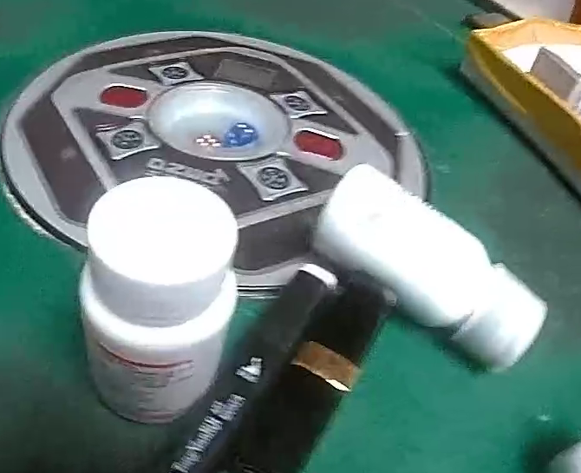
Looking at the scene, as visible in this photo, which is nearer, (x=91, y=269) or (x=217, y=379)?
(x=91, y=269)

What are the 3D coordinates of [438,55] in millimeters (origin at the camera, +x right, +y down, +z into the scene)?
(103, -122, 336)

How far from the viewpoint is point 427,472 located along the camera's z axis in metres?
0.132

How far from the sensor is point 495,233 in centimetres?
21.3

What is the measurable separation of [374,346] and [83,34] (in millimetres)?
215

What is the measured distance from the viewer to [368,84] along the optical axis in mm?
274

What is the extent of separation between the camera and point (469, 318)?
0.149m

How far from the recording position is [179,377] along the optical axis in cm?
10.9

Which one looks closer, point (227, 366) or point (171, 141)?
point (227, 366)

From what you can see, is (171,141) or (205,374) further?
(171,141)

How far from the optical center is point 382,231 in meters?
0.151

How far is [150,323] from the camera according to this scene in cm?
9.6

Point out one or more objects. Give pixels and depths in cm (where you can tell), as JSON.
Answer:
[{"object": "round control panel", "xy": [212, 124], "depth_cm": 21.4}, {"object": "black marker pen", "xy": [212, 428], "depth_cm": 11.3}, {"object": "gold band", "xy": [324, 367]}, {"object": "upright white bottle", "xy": [159, 315], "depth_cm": 9.5}]

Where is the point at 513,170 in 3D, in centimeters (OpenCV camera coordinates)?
(11.5, -3.7, 25.6)

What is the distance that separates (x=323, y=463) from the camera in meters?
0.126

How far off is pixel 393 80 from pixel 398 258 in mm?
167

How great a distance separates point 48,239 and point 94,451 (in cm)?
7.2

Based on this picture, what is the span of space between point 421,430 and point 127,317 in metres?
0.090
